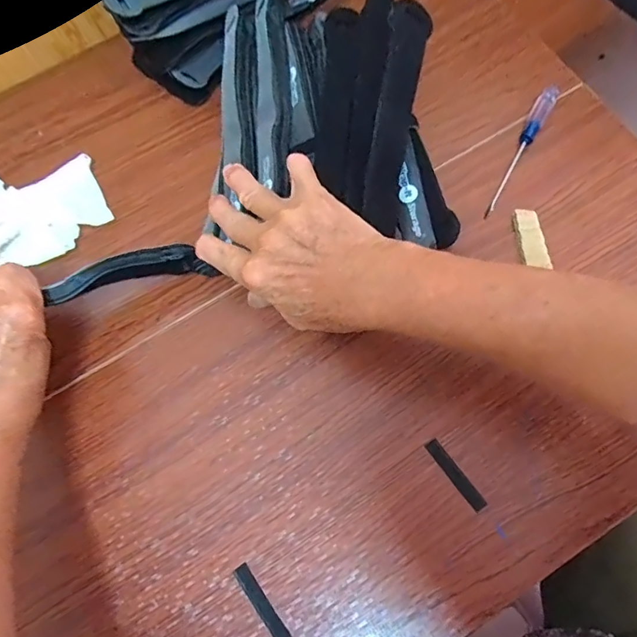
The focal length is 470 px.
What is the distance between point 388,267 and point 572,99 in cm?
26.9

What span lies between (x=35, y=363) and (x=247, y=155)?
0.20 metres

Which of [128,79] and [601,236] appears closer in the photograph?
[601,236]

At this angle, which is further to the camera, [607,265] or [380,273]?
[607,265]

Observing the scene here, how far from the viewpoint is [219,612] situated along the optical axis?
28.7cm

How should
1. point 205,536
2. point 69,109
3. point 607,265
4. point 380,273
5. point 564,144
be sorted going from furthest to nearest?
point 69,109
point 564,144
point 607,265
point 205,536
point 380,273

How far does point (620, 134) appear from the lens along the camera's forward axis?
15.17 inches

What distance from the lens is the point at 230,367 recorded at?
0.35 m

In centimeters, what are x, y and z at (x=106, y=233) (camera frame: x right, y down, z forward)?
(-16.9, -6.4, 40.6)

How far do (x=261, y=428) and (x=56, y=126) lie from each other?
332mm

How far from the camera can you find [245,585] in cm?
29.0

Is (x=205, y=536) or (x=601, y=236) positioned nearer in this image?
(x=205, y=536)

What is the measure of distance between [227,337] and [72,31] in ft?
1.15

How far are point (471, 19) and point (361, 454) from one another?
0.41 metres

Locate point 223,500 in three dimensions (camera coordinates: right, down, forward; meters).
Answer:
(-0.064, 0.128, 0.317)

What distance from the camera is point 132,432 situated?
344 millimetres

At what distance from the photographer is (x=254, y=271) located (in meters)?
0.29

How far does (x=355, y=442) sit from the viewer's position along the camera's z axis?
32.1 centimetres

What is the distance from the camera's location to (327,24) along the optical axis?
374 mm

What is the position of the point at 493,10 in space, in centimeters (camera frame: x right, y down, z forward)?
(16.3, -27.5, 45.0)

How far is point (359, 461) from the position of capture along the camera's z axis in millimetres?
316

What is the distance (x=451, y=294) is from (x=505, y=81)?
10.75 inches

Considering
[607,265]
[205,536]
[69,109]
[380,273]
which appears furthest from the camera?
[69,109]
